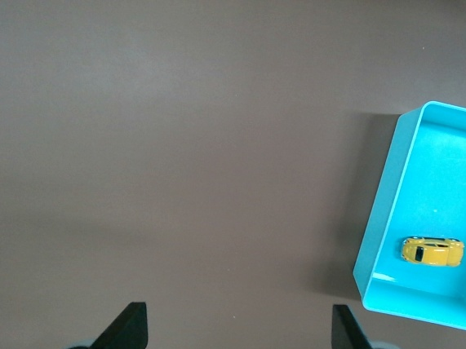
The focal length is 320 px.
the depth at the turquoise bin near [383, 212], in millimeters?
474 millimeters or so.
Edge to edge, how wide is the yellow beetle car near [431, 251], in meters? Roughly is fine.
Best guess: 0.05 meters.
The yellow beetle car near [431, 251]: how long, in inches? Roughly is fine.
Roughly 4 inches at its longest.
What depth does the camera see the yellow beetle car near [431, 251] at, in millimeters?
Its depth is about 534 millimeters.
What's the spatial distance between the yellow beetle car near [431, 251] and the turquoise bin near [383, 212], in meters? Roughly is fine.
approx 0.14 meters
